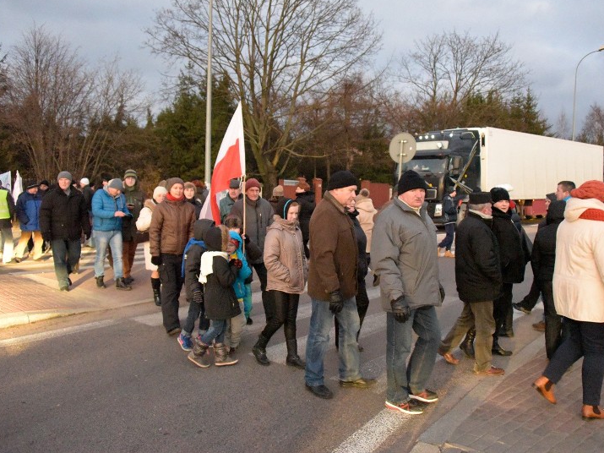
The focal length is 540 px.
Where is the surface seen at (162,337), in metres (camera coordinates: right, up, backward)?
(-1.73, -1.38, -6.68)

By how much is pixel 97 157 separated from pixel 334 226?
20.9 metres

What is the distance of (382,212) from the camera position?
14.7ft

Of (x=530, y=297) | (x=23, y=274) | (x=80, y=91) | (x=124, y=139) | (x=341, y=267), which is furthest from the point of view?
(x=124, y=139)

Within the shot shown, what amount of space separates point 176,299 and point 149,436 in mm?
2917

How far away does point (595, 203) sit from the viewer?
13.6ft

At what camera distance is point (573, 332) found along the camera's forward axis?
4398mm

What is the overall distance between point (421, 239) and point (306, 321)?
3.63 meters

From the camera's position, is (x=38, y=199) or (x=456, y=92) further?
(x=456, y=92)

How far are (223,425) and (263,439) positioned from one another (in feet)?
1.33

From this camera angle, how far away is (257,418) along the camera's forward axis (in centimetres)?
438

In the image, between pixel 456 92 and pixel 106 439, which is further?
pixel 456 92

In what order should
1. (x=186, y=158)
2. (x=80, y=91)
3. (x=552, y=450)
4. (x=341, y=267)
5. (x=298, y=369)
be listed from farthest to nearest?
(x=186, y=158) > (x=80, y=91) > (x=298, y=369) > (x=341, y=267) > (x=552, y=450)

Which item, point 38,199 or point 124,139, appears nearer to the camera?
point 38,199

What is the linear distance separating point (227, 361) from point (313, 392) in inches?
47.4

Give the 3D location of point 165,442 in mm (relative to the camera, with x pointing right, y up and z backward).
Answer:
(-1006, -1588, -3974)

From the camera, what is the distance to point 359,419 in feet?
14.4

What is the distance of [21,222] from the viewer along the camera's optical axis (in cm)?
1211

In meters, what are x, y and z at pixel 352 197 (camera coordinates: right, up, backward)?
(0.48, 0.27, -5.00)

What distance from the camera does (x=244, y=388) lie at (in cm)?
505

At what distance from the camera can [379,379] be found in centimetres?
535

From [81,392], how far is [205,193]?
26.2ft

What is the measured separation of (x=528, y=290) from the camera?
1008 centimetres
